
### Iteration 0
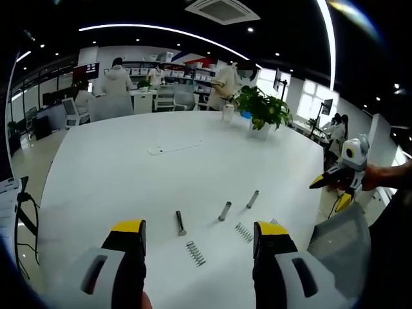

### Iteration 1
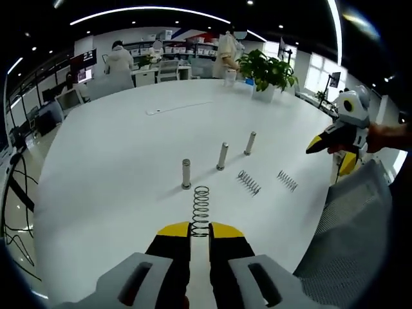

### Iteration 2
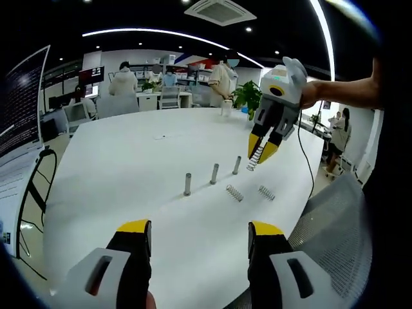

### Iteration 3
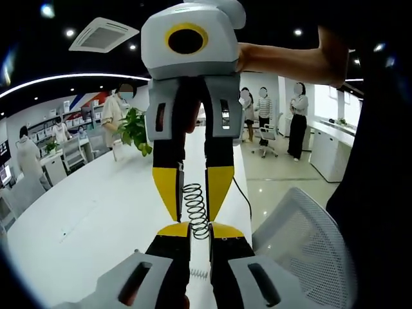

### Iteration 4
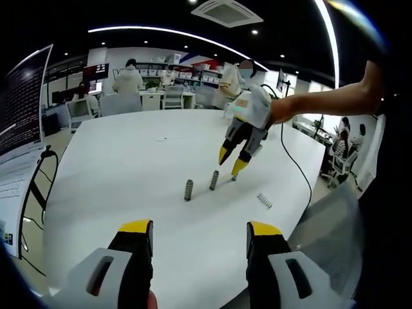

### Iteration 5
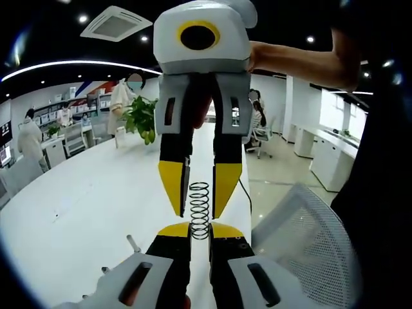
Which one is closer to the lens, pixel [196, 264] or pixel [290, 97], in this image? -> pixel [196, 264]
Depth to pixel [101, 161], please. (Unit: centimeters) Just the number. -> 63.7
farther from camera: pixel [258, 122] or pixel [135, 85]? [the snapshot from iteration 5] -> pixel [258, 122]
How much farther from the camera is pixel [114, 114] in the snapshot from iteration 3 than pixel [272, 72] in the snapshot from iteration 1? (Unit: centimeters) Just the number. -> 60.3
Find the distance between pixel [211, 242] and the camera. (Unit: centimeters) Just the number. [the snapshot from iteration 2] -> 21.3
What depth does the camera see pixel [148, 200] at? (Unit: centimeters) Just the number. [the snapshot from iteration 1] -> 20.6
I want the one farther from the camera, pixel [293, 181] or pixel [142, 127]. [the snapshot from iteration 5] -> pixel [293, 181]
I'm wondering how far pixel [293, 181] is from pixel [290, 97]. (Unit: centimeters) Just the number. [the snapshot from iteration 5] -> 309.8
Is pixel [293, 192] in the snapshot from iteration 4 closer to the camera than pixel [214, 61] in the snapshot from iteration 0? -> yes
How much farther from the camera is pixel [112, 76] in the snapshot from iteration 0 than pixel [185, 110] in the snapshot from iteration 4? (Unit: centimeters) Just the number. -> 36.0
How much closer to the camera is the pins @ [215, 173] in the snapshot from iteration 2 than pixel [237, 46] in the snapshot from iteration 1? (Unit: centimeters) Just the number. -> 78.0
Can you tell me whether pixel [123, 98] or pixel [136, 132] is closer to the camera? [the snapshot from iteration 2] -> pixel [136, 132]
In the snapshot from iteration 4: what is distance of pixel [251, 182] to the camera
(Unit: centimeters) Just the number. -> 41.3
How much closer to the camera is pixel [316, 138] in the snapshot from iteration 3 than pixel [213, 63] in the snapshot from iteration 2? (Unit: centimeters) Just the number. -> 323.1
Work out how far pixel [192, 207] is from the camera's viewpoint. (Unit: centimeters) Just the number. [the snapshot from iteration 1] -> 20.5
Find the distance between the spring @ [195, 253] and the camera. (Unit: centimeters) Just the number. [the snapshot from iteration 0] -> 21.7
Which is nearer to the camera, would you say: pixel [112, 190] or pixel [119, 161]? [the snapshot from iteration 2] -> pixel [112, 190]
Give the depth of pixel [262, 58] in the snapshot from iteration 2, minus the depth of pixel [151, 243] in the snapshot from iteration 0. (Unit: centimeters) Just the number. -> 373.8
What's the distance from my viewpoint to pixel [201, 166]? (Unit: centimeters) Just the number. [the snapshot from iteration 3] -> 69.9
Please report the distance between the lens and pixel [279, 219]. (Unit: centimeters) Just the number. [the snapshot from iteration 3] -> 24.6
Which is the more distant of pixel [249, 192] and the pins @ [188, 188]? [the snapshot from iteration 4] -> pixel [249, 192]
